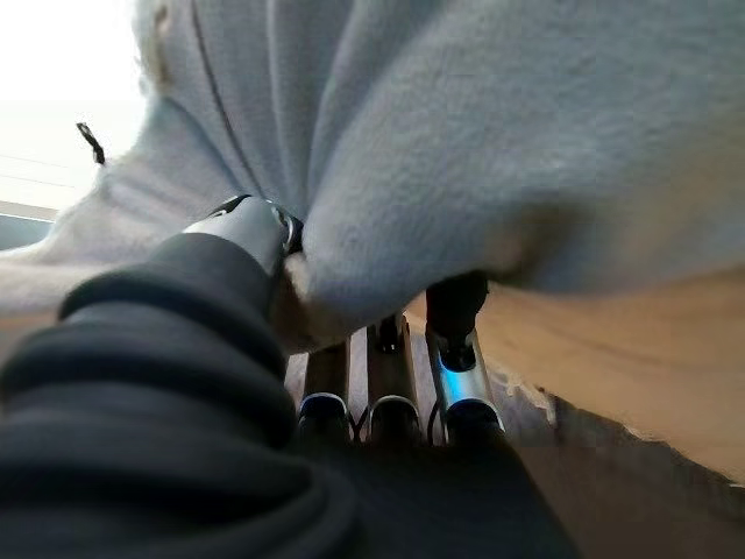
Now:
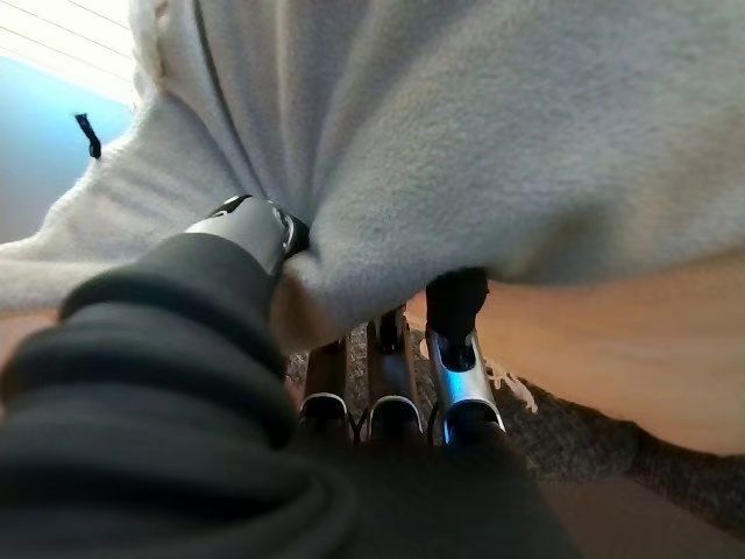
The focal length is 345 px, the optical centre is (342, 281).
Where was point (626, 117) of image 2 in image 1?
moved
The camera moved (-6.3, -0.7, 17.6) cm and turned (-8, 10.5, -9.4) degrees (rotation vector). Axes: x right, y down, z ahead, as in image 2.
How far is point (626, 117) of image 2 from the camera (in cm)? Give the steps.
In image 1: it moved, so can't triangulate
Depth ≈ 6.3 cm
